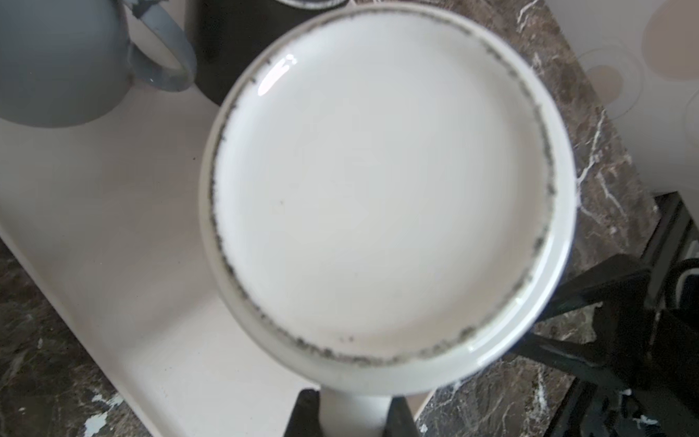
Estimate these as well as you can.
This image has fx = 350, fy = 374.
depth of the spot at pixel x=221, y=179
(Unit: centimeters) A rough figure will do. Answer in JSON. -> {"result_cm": 6}
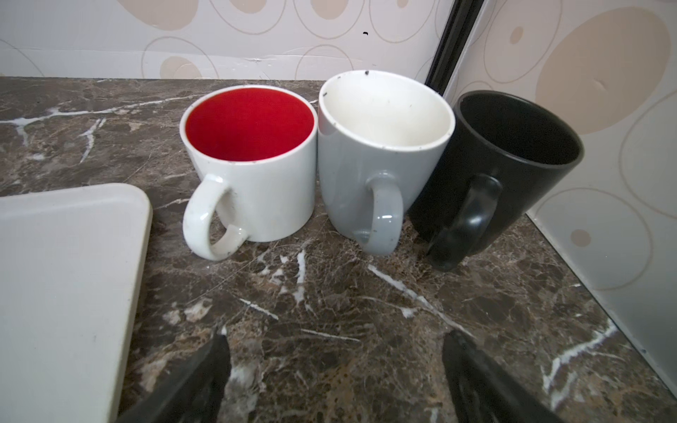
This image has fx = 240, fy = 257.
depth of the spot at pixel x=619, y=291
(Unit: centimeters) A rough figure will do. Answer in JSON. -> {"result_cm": 23}
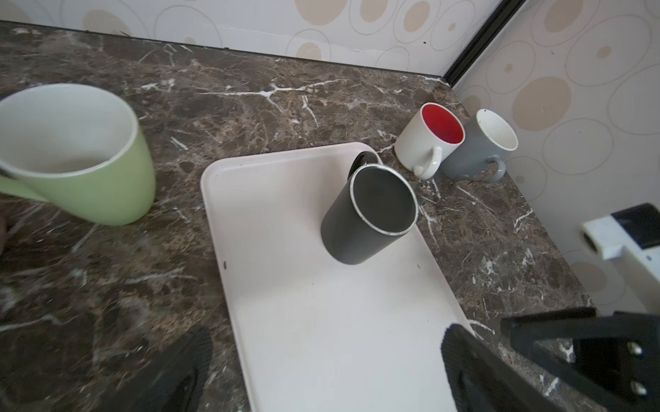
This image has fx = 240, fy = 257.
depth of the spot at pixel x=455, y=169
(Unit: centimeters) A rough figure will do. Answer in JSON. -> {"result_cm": 43}
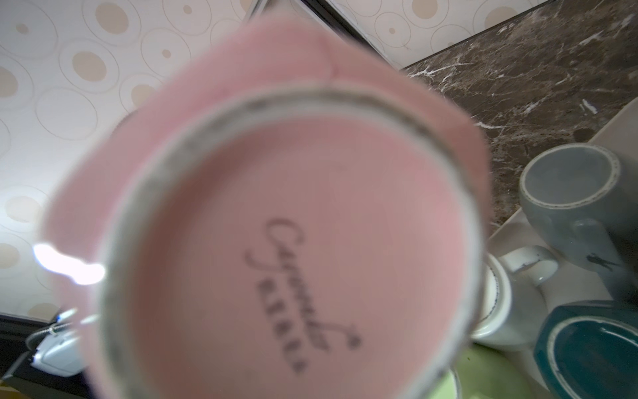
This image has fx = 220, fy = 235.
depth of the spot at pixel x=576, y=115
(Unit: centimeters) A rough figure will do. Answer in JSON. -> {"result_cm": 26}
